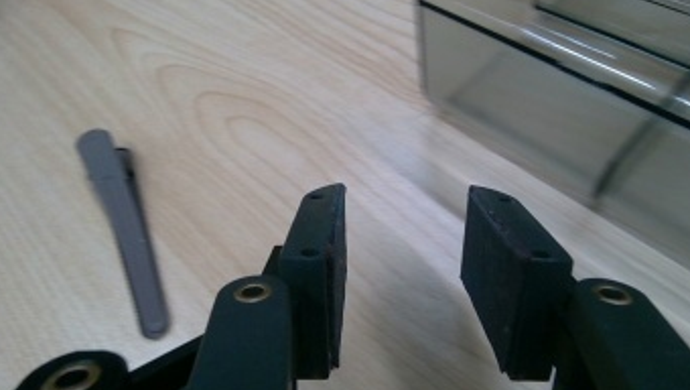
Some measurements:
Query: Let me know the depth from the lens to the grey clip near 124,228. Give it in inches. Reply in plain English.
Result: Roughly 5.7 inches from the viewpoint.
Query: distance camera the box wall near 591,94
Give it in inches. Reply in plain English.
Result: Approximately 3.6 inches.
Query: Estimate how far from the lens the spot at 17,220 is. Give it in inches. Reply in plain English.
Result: The spot at 17,220 sits about 6.3 inches away.
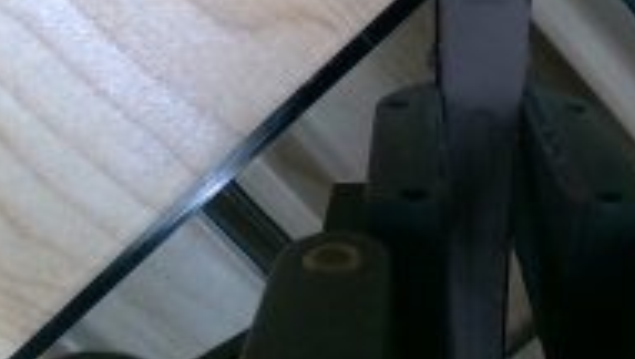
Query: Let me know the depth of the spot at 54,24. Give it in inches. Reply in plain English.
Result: Roughly 5.1 inches from the viewpoint.
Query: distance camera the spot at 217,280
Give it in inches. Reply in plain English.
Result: Approximately 5.5 inches.
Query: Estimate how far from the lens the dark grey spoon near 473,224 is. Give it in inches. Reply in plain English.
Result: The dark grey spoon near 473,224 sits about 3.7 inches away.
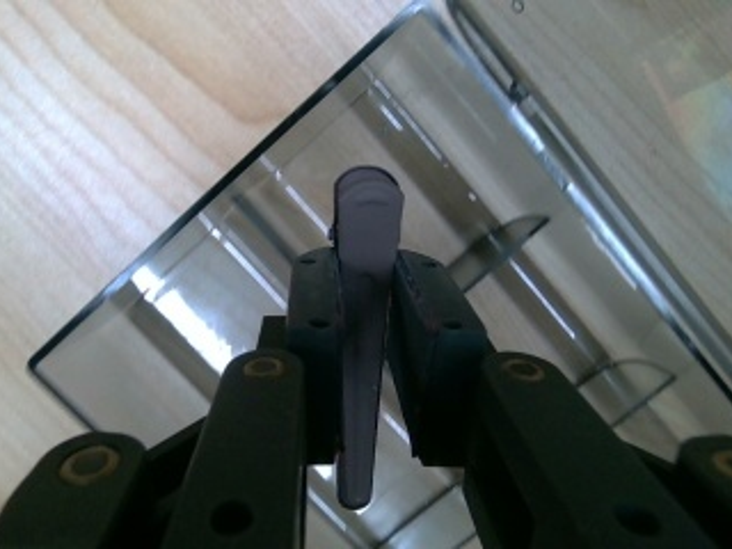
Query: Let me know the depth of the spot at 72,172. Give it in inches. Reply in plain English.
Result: Roughly 5.8 inches from the viewpoint.
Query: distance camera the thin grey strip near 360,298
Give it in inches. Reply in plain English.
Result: Approximately 3.6 inches.
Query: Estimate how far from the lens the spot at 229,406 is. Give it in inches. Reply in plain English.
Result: The spot at 229,406 sits about 2.5 inches away.
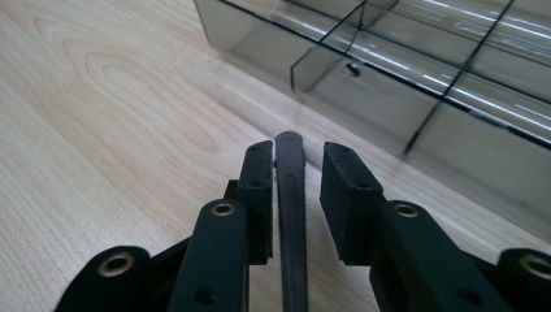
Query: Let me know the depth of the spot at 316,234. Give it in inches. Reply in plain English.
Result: Roughly 3.9 inches from the viewpoint.
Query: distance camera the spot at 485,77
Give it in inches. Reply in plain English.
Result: Approximately 5.7 inches.
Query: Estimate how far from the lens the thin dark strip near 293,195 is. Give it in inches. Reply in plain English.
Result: The thin dark strip near 293,195 sits about 3.9 inches away.
